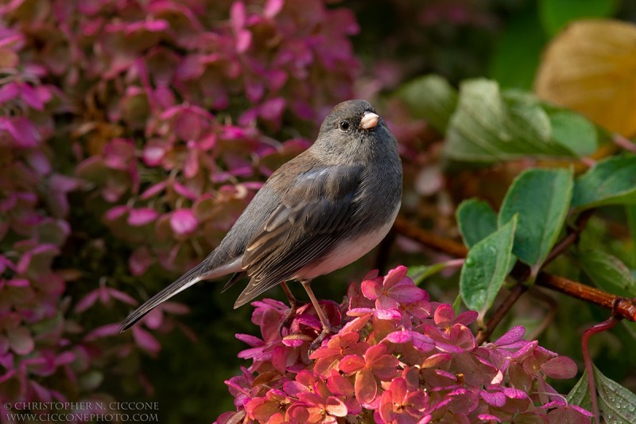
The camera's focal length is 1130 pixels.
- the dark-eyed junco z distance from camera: 47.6 centimetres.
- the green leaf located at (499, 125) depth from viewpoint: 57.0 centimetres.
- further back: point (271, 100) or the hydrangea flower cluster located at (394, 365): Point (271, 100).
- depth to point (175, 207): 51.7 centimetres.
